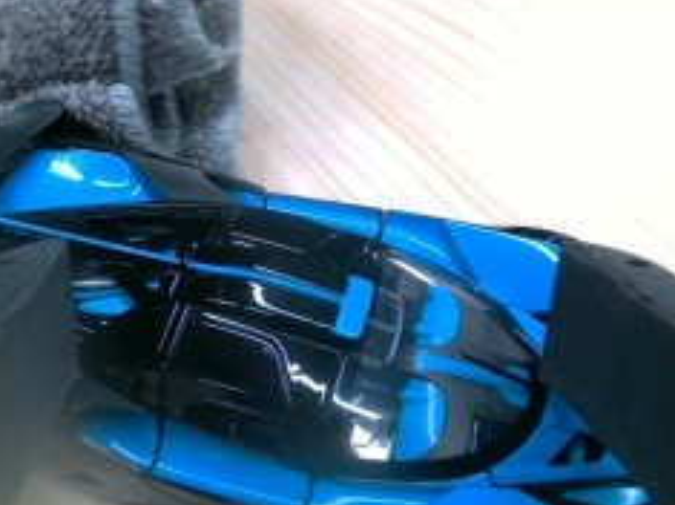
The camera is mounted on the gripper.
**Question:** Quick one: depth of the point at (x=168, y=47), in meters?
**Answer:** 0.131 meters

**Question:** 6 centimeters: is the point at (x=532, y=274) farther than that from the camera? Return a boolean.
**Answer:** true

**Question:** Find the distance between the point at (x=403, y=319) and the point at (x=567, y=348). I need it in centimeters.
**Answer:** 2.2 centimeters

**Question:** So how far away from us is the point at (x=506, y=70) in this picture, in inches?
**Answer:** 7.6 inches

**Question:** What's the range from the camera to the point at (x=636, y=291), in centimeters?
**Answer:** 7.7 centimeters

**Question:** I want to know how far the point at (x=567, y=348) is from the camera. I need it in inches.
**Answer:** 3.4 inches

